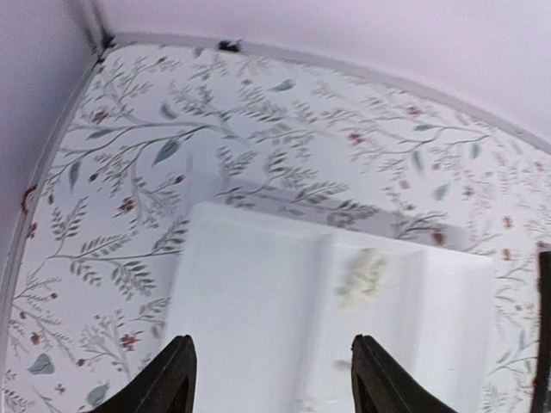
From the camera, how far is point [132, 258]? Tell me briefly. Answer: Estimated at 218 mm.
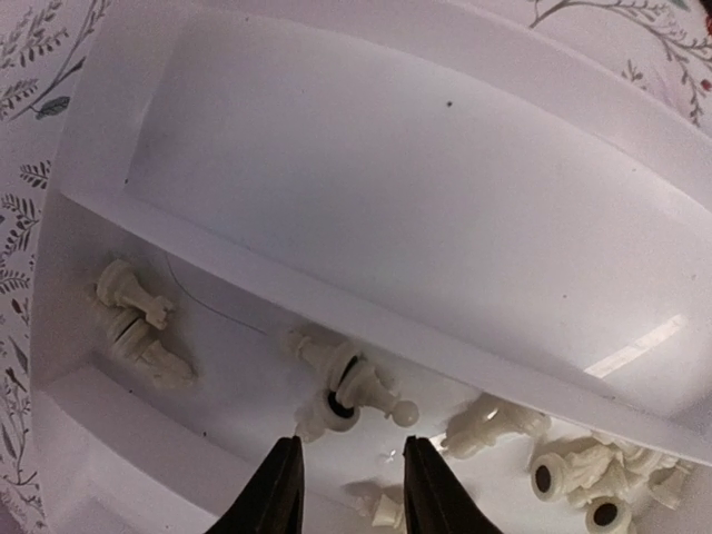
From the camera, how far is point [421, 387]? Tell me briefly. Answer: Estimated at 116 mm.
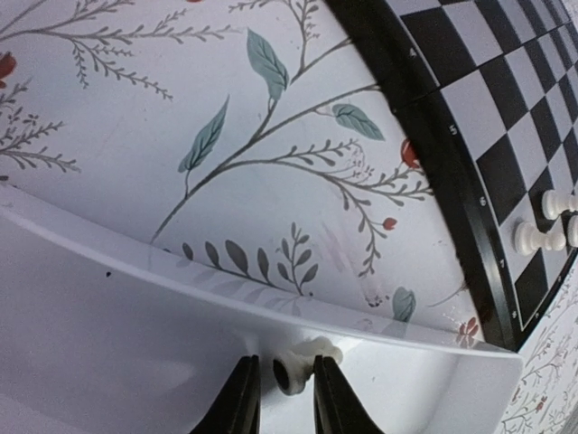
From the camera, how far is point [163, 315]? Tell me briefly. Answer: Estimated at 88 mm.
